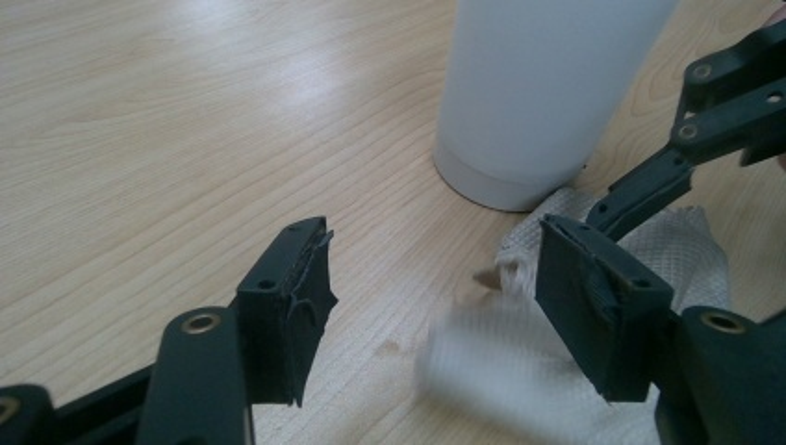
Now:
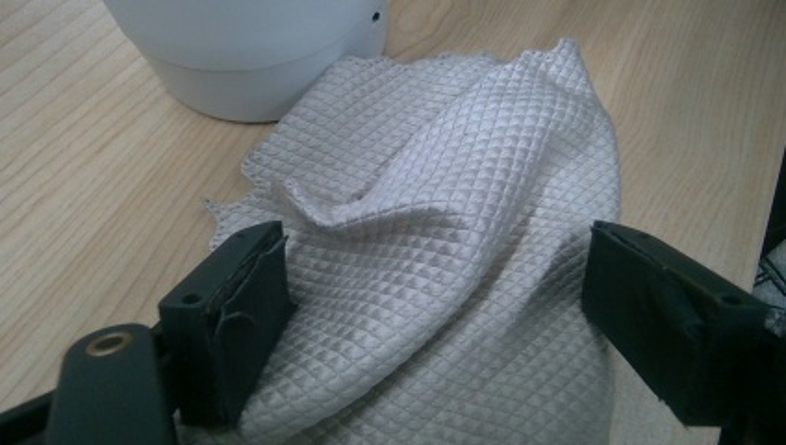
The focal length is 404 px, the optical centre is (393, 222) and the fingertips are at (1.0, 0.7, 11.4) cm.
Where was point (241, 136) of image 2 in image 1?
[487, 215]
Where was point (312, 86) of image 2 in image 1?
[546, 197]
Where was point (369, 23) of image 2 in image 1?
[579, 169]
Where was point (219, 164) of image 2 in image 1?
[474, 229]
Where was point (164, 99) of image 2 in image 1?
[439, 182]
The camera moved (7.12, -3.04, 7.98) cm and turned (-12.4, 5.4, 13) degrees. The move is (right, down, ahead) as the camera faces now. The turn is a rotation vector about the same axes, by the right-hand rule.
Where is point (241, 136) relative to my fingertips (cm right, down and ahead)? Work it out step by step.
Match in image 1: (487, 215)
Lens distortion: small
With the camera's turn undone = (487, 215) rotated by (12.4, -5.4, -13) degrees = (436, 110)
Shift in x = 436 − 241 = 195 px
Pixels from centre = 436 − 393 = 43 px
Depth = (focal length × move right − pixels from centre × move ahead) ÷ shift = (404 × 7.12 − 43 × 7.98) ÷ 195 = (2876.48 − 343.14) ÷ 195 = 2533.34 ÷ 195 = 13.0 cm
Right of the camera = (x − centre x) × depth ÷ focal length = (241 − 393) × 13.0 ÷ 404 = -4.9 cm
Down from the camera = (y − centre y) × depth ÷ focal length = (136 − 222) × 13.0 ÷ 404 = -2.8 cm
Offset = (right, down, depth) − fingertips = (-4.9, -2.8, 13.0) − (1.0, 0.7, 11.4) = (-5.9, -3.5, 1.6) cm
Is that point where the fingertips would close? no
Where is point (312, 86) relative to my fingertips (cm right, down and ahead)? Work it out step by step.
Match in image 1: (546, 197)
Lens distortion: small
With the camera's turn undone = (546, 197) rotated by (12.4, -5.4, -13) degrees = (490, 79)
Shift in x = 490 − 312 = 178 px
Pixels from centre = 490 − 393 = 97 px
Depth = (focal length × move right − pixels from centre × move ahead) ÷ shift = (404 × 7.12 − 97 × 7.98) ÷ 178 = (2876.48 − 774.06) ÷ 178 = 2102.42 ÷ 178 = 11.8 cm
Right of the camera = (x − centre x) × depth ÷ focal length = (312 − 393) × 11.8 ÷ 404 = -2.4 cm
Down from the camera = (y − centre y) × depth ÷ focal length = (86 − 222) × 11.8 ÷ 404 = -4.0 cm
Offset = (right, down, depth) − fingertips = (-2.4, -4.0, 11.8) − (1.0, 0.7, 11.4) = (-3.4, -4.7, 0.4) cm
Is that point where the fingertips would close? no
